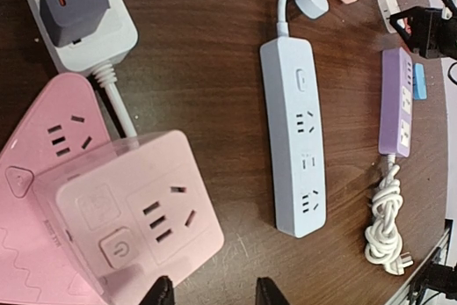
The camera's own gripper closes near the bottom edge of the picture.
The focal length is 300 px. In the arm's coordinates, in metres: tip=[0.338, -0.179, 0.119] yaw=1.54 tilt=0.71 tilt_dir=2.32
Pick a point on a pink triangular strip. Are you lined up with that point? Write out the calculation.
Pink triangular strip: pixel (11, 217)
Where the gripper would land if lowered straight down: (183, 267)
Error right in the image ≈ -0.072 m
Error up in the image ≈ 0.014 m
Image right, in the arm's axes = (cos(yaw), sin(yaw)) = (cos(1.54), sin(1.54)) = (0.031, 1.000)
Image up, in the arm's axes = (-sin(yaw), cos(yaw)) = (-1.000, 0.031)
Move = error right · image right + error up · image up = -0.072 · (0.031, 1.000) + 0.014 · (-1.000, 0.031) = (-0.016, -0.072) m
New position = tip + move = (0.338, -0.179) + (-0.016, -0.072) = (0.322, -0.251) m
Length of the move = √((-0.016)² + (-0.072)²) = 0.074 m
Lined up (within 0.02 m)? 0.074 ≥ 0.02, so no
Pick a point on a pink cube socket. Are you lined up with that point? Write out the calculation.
Pink cube socket: pixel (138, 225)
Where the gripper would land if lowered straight down: (183, 267)
Error right in the image ≈ -0.019 m
Error up in the image ≈ 0.020 m
Image right, in the arm's axes = (cos(yaw), sin(yaw)) = (cos(1.54), sin(1.54)) = (0.031, 1.000)
Image up, in the arm's axes = (-sin(yaw), cos(yaw)) = (-1.000, 0.031)
Move = error right · image right + error up · image up = -0.019 · (0.031, 1.000) + 0.020 · (-1.000, 0.031) = (-0.021, -0.018) m
New position = tip + move = (0.338, -0.179) + (-0.021, -0.018) = (0.317, -0.197) m
Length of the move = √((-0.021)² + (-0.018)²) = 0.028 m
Lined up (within 0.02 m)? 0.028 ≥ 0.02, so no
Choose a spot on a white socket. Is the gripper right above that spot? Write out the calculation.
White socket: pixel (94, 40)
Where the gripper would land if lowered straight down: (183, 267)
Error right in the image ≈ -0.030 m
Error up in the image ≈ 0.110 m
Image right, in the arm's axes = (cos(yaw), sin(yaw)) = (cos(1.54), sin(1.54)) = (0.031, 1.000)
Image up, in the arm's axes = (-sin(yaw), cos(yaw)) = (-1.000, 0.031)
Move = error right · image right + error up · image up = -0.030 · (0.031, 1.000) + 0.110 · (-1.000, 0.031) = (-0.111, -0.027) m
New position = tip + move = (0.338, -0.179) + (-0.111, -0.027) = (0.227, -0.206) m
Length of the move = √((-0.111)² + (-0.027)²) = 0.114 m
Lined up (within 0.02 m)? 0.114 ≥ 0.02, so no
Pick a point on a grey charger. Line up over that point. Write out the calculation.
Grey charger: pixel (73, 1)
Where the gripper would land if lowered straight down: (183, 267)
Error right in the image ≈ -0.048 m
Error up in the image ≈ 0.116 m
Image right, in the arm's axes = (cos(yaw), sin(yaw)) = (cos(1.54), sin(1.54)) = (0.031, 1.000)
Image up, in the arm's axes = (-sin(yaw), cos(yaw)) = (-1.000, 0.031)
Move = error right · image right + error up · image up = -0.048 · (0.031, 1.000) + 0.116 · (-1.000, 0.031) = (-0.117, -0.044) m
New position = tip + move = (0.338, -0.179) + (-0.117, -0.044) = (0.221, -0.223) m
Length of the move = √((-0.117)² + (-0.044)²) = 0.125 m
Lined up to begin with (within 0.02 m)? 0.125 ≥ 0.02, so no
